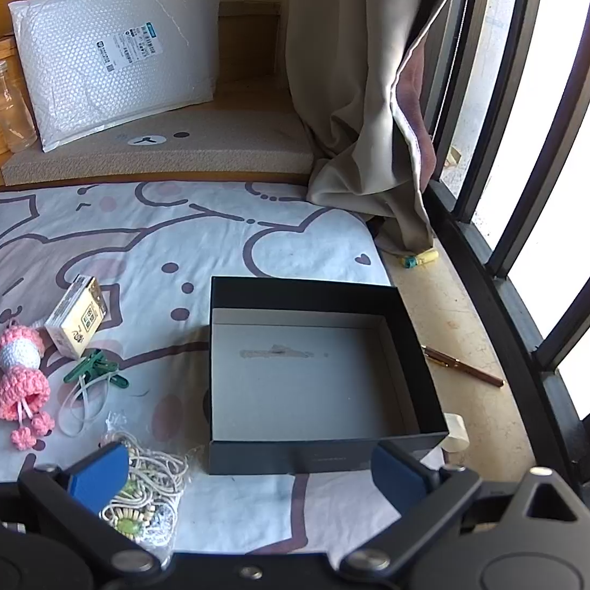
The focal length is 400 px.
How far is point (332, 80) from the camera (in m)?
0.60
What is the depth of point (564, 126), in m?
0.28
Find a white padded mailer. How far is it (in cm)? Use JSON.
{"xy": [108, 54], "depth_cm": 56.5}
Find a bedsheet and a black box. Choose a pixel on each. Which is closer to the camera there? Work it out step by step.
Bedsheet: at (153, 244), depth ≈ 52.4 cm
Black box: at (321, 372), depth ≈ 41.1 cm
Compare the depths: 41.1 < 52.4
Closer: black box
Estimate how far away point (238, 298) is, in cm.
41.1
